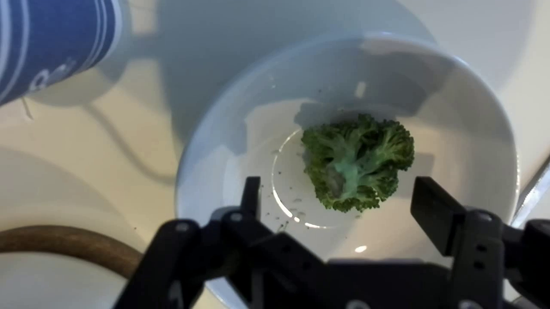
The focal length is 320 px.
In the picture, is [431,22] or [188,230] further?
[431,22]

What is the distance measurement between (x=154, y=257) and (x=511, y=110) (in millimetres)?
231

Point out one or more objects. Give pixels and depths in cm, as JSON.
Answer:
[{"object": "metal strip", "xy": [533, 195], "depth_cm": 23.0}, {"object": "broccoli", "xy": [356, 163], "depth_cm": 16.8}, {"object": "white bowl", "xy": [481, 141], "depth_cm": 16.9}]

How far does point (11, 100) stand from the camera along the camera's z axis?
0.10m

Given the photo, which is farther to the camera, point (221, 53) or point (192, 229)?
point (221, 53)

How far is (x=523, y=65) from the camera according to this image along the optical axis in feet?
0.65

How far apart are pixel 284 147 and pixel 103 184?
0.404 feet

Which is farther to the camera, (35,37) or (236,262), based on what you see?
(236,262)

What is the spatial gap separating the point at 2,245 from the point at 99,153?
3.58 inches

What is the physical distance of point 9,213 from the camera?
0.703 ft

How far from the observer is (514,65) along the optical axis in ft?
0.65

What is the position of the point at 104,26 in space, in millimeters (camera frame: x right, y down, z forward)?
(-82, -61, 150)

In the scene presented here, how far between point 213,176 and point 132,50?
0.09m

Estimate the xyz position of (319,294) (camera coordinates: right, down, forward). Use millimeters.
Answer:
(10, 32, 73)

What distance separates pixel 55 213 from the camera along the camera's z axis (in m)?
0.22

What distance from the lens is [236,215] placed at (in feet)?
0.39

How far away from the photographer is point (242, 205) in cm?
12.8

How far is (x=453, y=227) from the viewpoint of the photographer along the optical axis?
0.415ft
